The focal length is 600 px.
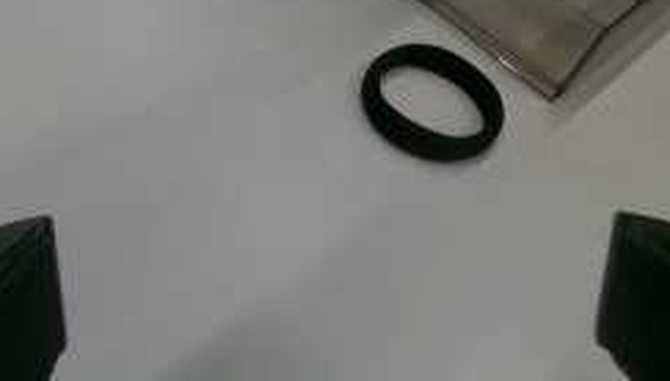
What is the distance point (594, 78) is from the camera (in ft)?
0.74

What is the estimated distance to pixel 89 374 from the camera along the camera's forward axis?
5.30 inches

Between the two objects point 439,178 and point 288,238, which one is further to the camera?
point 439,178

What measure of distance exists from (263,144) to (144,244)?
0.158ft

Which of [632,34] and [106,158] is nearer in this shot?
[106,158]

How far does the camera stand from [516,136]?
0.663 ft

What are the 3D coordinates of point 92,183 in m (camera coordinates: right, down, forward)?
(-0.069, -0.002, 0.164)

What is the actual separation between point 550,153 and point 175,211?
0.12 meters

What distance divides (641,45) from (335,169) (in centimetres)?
13.8

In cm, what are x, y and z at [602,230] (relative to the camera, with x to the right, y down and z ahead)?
(7.8, 1.2, 18.6)

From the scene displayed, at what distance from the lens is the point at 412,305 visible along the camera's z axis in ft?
0.53

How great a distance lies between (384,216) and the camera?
175 mm

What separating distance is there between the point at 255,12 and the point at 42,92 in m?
0.08

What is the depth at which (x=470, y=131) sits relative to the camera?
7.89 inches

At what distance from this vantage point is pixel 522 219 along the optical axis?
7.22 inches

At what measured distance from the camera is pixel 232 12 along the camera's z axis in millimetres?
214

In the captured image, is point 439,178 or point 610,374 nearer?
point 610,374

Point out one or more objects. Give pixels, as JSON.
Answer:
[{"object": "ring", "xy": [431, 103]}]
